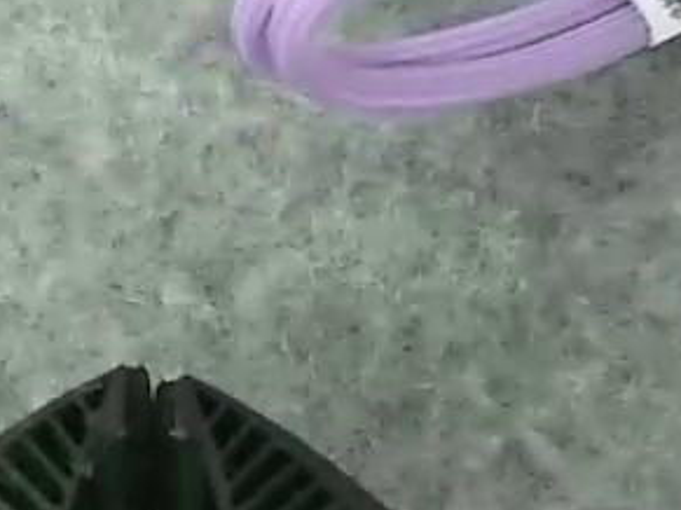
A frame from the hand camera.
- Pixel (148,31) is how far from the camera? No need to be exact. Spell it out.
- fourteen centimetres
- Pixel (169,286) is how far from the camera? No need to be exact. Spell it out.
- fourteen centimetres
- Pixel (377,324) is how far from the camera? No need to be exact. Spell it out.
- fourteen centimetres
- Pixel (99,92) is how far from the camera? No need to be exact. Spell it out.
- fourteen centimetres
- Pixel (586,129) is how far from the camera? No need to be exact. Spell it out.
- fourteen centimetres
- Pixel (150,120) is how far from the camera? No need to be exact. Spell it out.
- fourteen centimetres
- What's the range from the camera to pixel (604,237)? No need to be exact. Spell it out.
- fourteen centimetres
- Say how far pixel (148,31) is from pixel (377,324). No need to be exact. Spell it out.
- five centimetres
